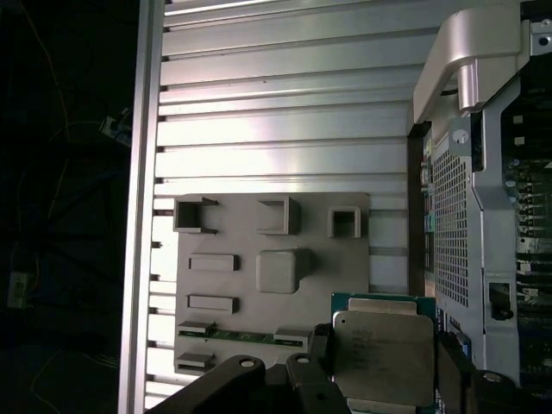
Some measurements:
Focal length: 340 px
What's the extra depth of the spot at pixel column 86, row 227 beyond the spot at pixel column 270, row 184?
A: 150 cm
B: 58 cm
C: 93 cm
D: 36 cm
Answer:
C
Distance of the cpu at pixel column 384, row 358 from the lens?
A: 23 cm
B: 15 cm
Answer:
B
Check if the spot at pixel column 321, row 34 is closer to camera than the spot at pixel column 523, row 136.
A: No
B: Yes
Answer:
A
